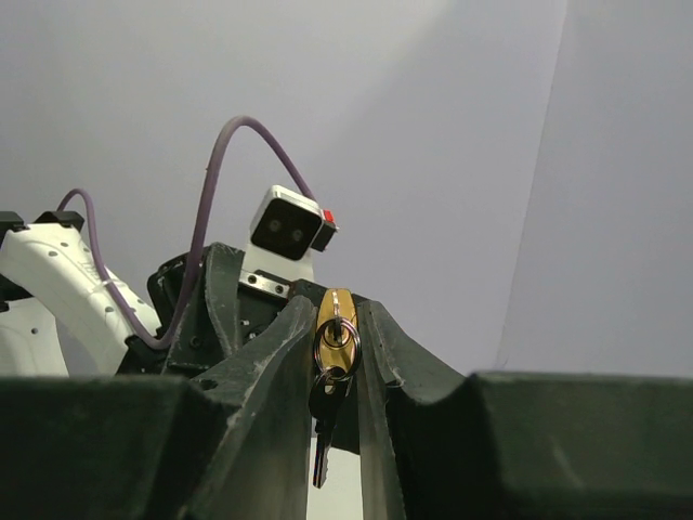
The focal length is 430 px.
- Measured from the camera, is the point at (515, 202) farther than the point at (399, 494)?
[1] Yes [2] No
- 1
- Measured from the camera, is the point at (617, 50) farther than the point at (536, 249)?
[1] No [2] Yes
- 1
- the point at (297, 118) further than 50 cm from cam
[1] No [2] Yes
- 2
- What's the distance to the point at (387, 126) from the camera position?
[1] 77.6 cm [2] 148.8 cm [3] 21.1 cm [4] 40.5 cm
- 1
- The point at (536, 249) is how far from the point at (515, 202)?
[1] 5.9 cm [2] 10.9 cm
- 2
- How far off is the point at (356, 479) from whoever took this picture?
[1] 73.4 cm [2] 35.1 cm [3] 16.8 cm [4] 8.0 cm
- 1
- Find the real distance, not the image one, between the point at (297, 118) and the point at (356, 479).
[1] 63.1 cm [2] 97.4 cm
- 1
